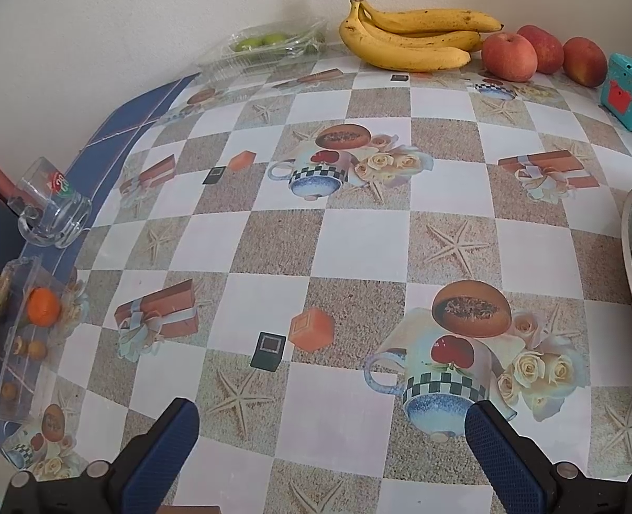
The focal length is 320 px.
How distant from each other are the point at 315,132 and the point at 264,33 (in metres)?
0.298

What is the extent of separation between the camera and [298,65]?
1.382 ft

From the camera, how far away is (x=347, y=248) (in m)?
0.228

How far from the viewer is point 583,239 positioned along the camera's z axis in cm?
18.6

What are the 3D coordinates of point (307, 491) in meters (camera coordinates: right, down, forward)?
(-0.006, 0.131, 0.147)

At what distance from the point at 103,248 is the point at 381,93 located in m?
0.353

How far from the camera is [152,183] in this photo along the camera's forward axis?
34.4 cm

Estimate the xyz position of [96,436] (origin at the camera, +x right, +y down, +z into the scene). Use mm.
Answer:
(-191, 142, 194)

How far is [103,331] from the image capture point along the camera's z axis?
0.248 meters

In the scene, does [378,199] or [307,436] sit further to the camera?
[378,199]

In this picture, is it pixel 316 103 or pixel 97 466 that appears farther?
pixel 316 103

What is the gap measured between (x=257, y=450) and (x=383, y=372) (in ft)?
0.298

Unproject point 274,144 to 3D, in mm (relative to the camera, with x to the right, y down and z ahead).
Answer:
(-43, -116, 316)

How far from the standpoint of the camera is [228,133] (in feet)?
1.140

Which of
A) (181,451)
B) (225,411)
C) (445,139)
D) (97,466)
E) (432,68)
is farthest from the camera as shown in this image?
(432,68)

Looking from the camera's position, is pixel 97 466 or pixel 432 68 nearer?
pixel 97 466

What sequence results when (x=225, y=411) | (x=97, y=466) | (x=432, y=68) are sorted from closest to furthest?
(x=97, y=466)
(x=225, y=411)
(x=432, y=68)

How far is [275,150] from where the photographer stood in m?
0.310

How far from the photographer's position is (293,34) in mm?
426

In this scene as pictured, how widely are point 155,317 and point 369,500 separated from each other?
20.8 centimetres

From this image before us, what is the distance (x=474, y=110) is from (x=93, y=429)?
1.536 ft

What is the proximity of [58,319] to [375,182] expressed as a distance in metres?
0.365

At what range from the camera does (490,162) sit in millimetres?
242
